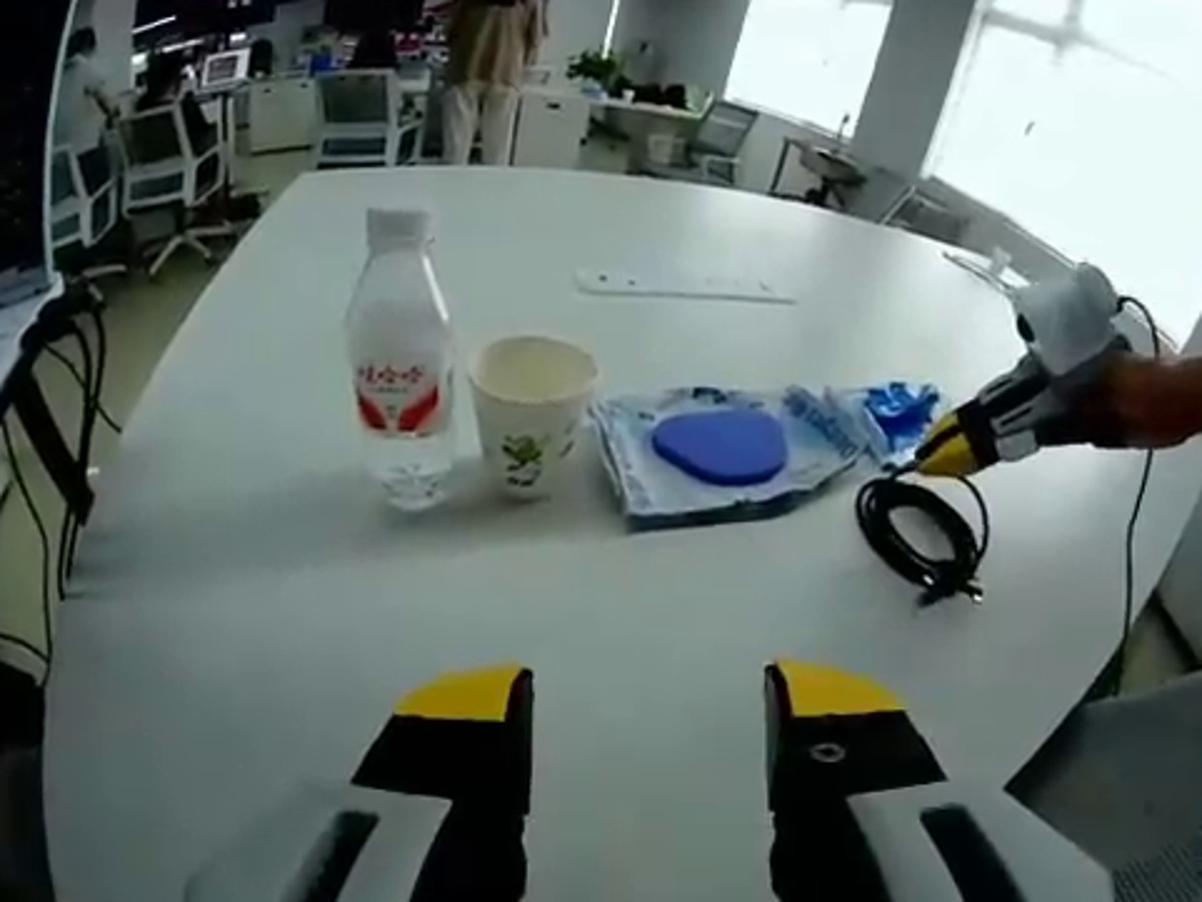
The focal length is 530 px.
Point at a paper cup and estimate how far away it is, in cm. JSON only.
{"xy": [531, 381], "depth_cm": 31.4}
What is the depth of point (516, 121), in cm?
251.7
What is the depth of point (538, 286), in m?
0.54
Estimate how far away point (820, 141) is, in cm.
305.1
